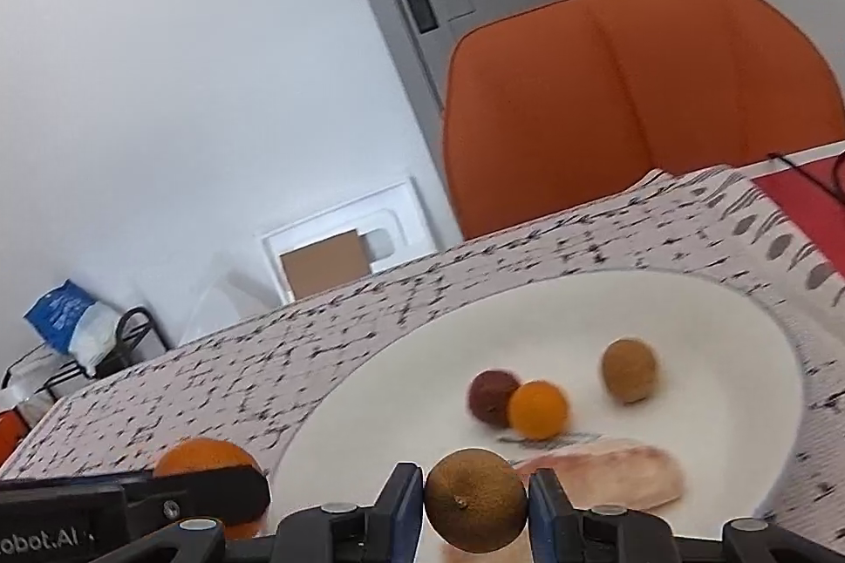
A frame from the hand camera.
Q1. To approach the brown kiwi-like fruit seen at (473, 494) from the side away from the brown round fruit seen at (628, 364), do I come in from the left or right, in the camera view?
A1. left

Q2. An arm moving in from the image's right side grabs the first object it reaches horizontally. Which is it, the brown kiwi-like fruit seen at (473, 494) or the brown round fruit seen at (628, 364)?
A2. the brown round fruit

